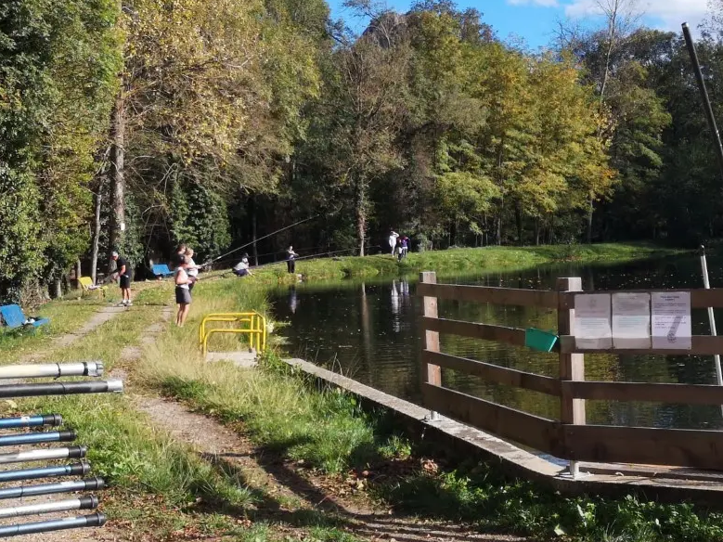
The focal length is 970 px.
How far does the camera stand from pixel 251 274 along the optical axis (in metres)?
43.5

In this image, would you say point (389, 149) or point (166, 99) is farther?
point (389, 149)

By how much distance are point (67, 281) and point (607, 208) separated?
162ft

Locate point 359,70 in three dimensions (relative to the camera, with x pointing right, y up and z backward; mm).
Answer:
(-84, 10870, -53046)

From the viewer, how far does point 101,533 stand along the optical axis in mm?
6220

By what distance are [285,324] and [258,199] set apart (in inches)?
1311

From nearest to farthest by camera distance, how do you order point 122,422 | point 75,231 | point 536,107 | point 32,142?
1. point 122,422
2. point 32,142
3. point 75,231
4. point 536,107

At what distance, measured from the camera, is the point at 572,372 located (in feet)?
21.7

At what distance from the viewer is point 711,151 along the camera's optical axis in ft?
208

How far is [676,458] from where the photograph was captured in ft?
20.1

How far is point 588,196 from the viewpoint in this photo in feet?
223

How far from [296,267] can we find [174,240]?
619 centimetres

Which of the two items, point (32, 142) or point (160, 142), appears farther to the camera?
point (160, 142)

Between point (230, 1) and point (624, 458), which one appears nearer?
point (624, 458)

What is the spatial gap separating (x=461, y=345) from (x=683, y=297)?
1398cm

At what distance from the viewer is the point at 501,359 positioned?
1797cm

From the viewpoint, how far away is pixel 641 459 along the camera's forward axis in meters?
6.31

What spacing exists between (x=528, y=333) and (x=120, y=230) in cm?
2843

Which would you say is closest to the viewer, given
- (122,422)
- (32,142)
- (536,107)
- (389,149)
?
(122,422)

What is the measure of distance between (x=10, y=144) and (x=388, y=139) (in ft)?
106

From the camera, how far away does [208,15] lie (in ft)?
107

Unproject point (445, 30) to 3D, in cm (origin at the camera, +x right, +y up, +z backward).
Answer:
(518, 1473, -5950)

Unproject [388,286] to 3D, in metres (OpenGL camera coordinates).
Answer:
(1.14, -0.65, -40.67)
